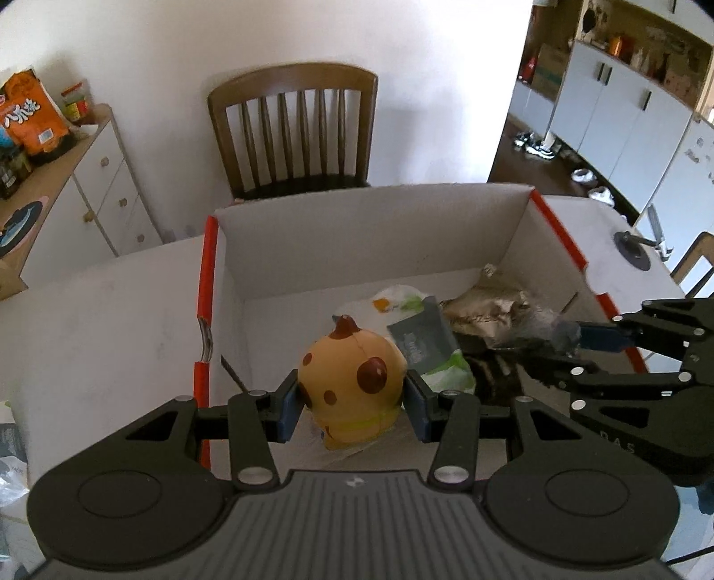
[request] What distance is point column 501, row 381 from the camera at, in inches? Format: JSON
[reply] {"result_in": 9.2}
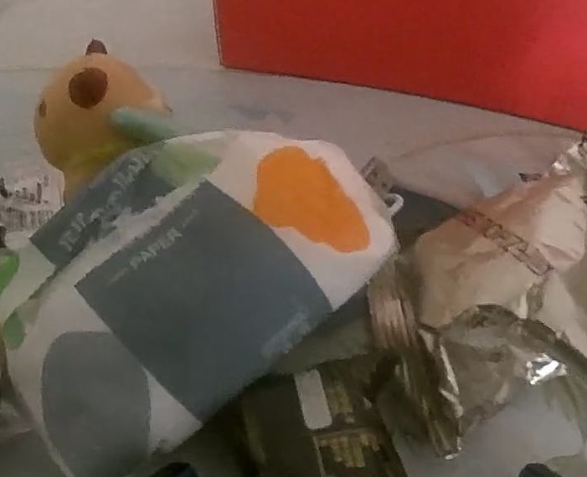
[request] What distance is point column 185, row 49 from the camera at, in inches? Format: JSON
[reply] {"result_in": 14.7}
